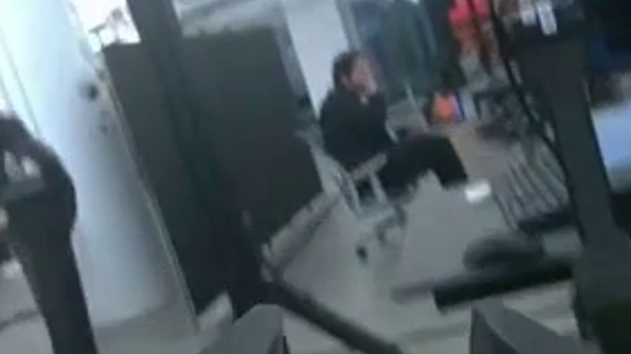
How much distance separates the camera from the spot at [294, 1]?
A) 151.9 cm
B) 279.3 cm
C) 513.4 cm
C) 513.4 cm

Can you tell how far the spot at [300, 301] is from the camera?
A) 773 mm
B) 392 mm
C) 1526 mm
A) 773 mm

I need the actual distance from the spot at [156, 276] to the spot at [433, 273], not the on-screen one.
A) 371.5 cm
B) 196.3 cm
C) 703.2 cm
A) 371.5 cm

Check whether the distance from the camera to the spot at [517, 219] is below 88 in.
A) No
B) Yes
B) Yes

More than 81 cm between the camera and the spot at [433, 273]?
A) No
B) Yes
B) Yes

